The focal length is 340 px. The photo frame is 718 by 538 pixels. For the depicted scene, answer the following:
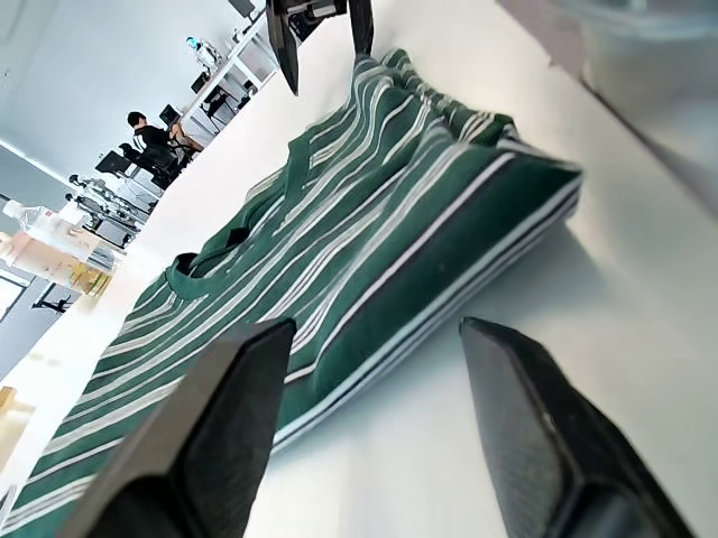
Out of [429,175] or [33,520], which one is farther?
[33,520]

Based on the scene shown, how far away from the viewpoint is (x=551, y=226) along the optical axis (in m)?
0.109

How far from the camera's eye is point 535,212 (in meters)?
0.102

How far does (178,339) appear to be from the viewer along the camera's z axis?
0.268 m

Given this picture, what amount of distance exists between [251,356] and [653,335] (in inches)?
3.97

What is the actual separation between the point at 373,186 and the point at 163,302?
0.895 ft

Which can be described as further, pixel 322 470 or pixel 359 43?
pixel 359 43

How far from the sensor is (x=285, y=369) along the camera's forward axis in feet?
0.311

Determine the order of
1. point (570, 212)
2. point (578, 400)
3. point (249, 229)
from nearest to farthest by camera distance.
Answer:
point (578, 400), point (570, 212), point (249, 229)

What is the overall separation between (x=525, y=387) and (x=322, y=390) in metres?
0.080

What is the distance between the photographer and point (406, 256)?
11.0cm

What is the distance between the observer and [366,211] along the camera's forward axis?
0.190 metres

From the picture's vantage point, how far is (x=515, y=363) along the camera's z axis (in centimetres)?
6.7

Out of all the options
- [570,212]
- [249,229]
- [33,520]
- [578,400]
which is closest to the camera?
[578,400]

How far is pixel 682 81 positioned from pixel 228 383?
17.3 cm

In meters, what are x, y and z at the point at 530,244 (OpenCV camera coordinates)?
(0.052, -0.016, 0.109)

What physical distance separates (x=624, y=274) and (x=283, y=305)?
0.153m

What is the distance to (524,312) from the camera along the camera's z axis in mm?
110

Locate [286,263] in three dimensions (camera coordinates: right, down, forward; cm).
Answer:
(-5.1, -1.9, 21.8)

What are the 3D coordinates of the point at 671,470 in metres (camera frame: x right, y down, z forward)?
(0.068, 0.040, 0.075)

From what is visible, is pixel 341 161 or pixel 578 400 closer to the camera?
pixel 578 400

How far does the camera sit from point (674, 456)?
76mm

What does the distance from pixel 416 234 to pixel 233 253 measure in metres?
0.235
